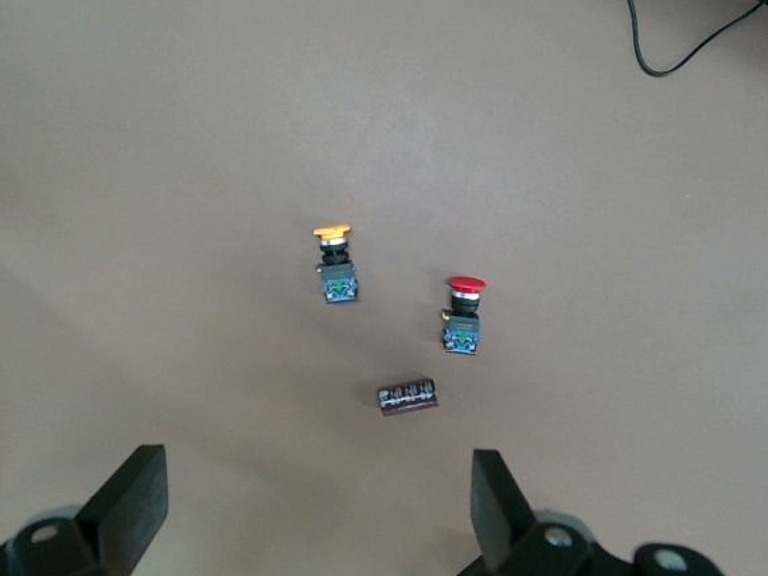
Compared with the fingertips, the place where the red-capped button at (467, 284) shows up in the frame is higher.
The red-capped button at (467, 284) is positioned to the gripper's right.
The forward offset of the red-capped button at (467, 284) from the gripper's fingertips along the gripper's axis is 15.1 in.
